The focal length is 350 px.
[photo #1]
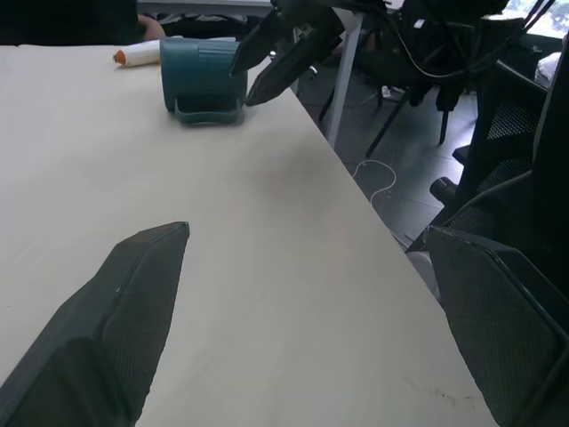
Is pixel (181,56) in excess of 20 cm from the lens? yes
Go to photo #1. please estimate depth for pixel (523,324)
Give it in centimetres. 6.4 cm
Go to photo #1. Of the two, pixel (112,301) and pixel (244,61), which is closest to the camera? pixel (112,301)
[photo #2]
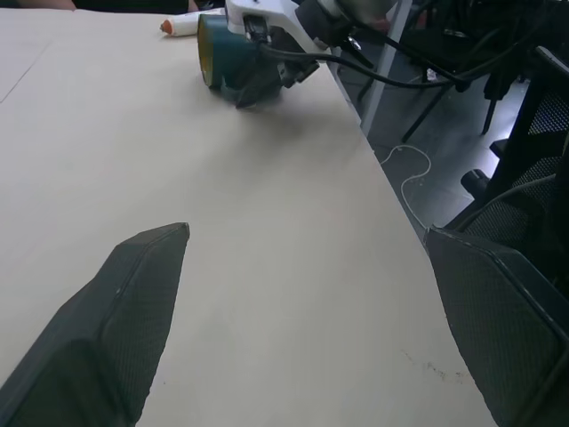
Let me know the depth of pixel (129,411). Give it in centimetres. 6.6 cm
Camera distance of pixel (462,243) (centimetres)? 8.3 cm
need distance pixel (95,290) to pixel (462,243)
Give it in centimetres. 8.0 cm
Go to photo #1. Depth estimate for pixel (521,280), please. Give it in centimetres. 6.7 cm
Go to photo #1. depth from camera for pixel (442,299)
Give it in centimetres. 9.3 cm
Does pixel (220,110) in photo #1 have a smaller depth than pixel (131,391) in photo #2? no
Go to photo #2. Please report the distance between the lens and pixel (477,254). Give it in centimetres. 7.7 cm
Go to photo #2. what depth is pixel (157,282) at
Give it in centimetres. 7.6 cm
